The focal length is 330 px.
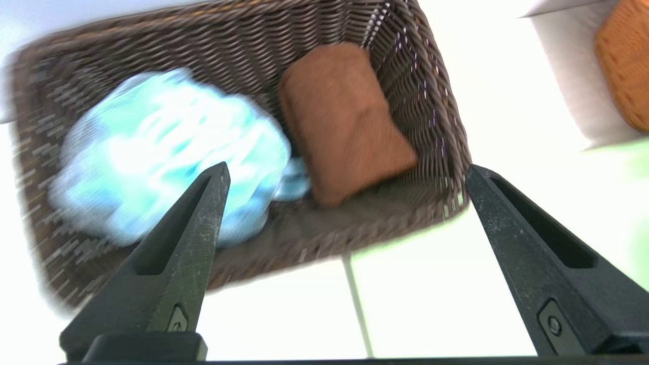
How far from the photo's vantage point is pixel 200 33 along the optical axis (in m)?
0.251

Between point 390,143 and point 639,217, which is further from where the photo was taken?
point 639,217

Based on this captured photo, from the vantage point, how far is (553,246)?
8.3cm

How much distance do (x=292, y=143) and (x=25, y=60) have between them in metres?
0.207

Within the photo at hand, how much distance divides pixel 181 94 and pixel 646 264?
1.469 feet

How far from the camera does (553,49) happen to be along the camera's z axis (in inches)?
14.49

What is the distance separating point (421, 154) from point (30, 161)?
278mm

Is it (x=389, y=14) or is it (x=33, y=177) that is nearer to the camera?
(x=33, y=177)

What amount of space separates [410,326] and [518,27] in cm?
35.3

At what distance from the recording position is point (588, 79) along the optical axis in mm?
361

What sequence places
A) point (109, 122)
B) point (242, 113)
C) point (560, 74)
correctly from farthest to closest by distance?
1. point (560, 74)
2. point (242, 113)
3. point (109, 122)

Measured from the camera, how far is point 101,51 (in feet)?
0.798

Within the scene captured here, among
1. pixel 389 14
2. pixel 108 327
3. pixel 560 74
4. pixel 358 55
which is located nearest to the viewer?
pixel 108 327

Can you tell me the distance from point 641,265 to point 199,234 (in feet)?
1.388

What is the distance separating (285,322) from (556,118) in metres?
0.355

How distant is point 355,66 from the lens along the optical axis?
0.948 ft

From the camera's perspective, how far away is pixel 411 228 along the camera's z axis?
222 millimetres

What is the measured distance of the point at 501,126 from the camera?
349 millimetres

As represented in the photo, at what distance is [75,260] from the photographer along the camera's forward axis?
218 millimetres

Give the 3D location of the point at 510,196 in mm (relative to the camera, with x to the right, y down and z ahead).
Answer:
(57, 4, 100)

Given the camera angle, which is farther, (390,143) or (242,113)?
(390,143)

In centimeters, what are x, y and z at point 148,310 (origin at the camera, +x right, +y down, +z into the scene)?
(-3.6, 2.6, 6.6)

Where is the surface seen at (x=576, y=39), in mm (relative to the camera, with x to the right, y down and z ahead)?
(290, -167, 371)
